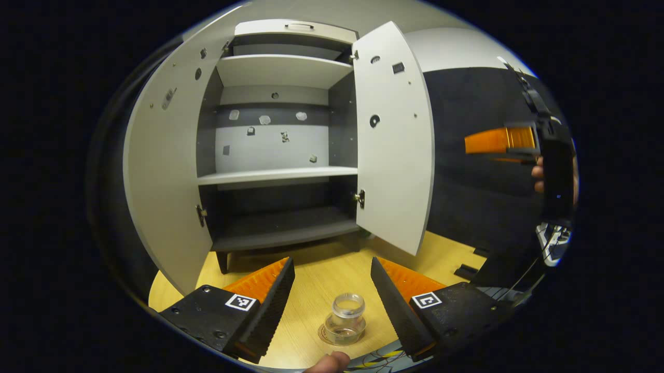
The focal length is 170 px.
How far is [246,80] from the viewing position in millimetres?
463

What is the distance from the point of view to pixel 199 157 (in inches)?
13.61

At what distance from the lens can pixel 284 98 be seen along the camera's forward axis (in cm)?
59.1

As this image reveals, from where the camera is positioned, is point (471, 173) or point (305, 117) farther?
point (471, 173)

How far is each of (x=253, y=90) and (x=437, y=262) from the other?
101.3cm

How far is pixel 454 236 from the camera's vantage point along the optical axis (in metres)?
0.89

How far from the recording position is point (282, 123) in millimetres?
612

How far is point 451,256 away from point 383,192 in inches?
15.50

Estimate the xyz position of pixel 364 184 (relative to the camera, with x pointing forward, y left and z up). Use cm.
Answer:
(46.0, -9.5, 1.7)

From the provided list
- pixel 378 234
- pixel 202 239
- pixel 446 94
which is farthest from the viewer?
pixel 446 94

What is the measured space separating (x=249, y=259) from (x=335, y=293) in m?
0.31

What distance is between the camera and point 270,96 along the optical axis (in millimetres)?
565

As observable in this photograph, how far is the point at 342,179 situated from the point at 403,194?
0.28 metres

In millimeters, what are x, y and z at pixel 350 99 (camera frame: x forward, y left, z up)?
(488, -67, 349)

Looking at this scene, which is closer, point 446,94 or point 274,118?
point 274,118

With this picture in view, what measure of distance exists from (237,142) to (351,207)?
0.52m

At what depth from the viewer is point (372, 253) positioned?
514 mm

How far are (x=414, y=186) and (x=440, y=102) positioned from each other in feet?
3.15

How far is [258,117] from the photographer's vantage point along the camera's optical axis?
1.855 ft

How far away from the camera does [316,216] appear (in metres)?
0.59

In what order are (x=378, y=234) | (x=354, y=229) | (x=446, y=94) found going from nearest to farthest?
(x=378, y=234) → (x=354, y=229) → (x=446, y=94)

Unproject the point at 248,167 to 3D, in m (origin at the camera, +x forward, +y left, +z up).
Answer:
(0.595, 0.329, 0.099)

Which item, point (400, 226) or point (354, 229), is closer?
point (400, 226)
